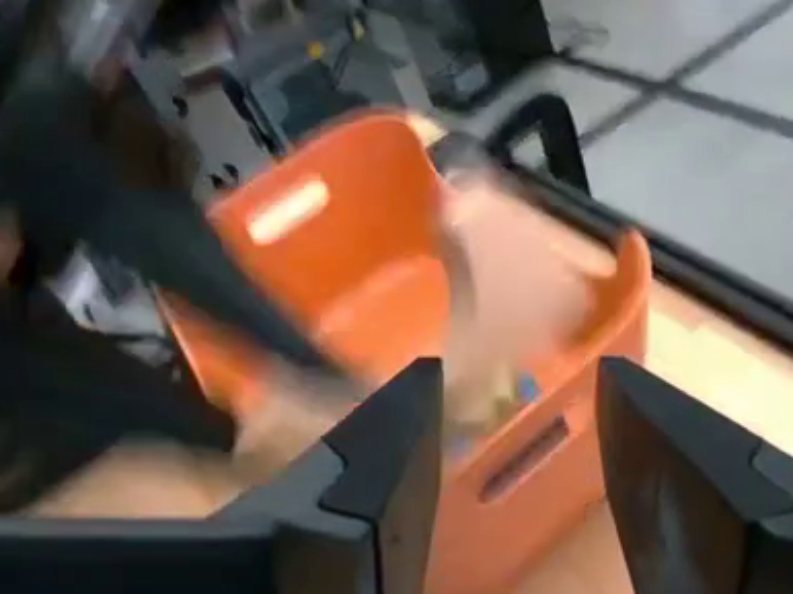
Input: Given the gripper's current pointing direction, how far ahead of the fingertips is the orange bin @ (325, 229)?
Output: 14.1 inches
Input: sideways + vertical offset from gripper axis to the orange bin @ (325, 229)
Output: Left: 4.1 inches; down: 3.4 inches
